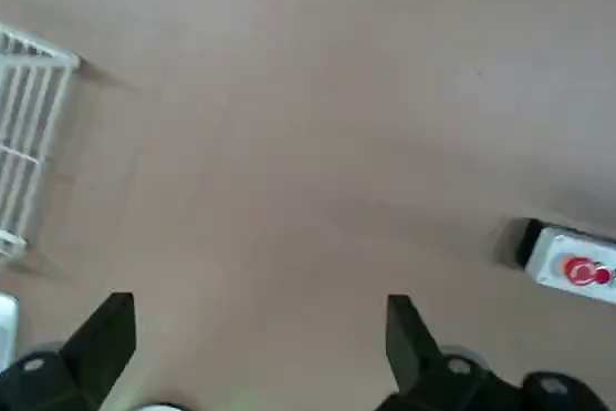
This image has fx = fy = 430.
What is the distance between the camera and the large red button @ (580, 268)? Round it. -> 22 in
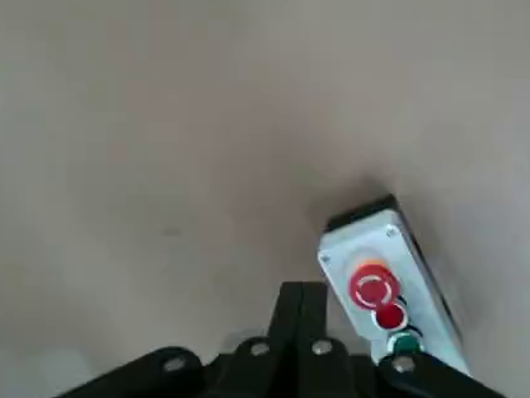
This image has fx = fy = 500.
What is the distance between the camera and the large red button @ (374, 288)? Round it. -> 15 in
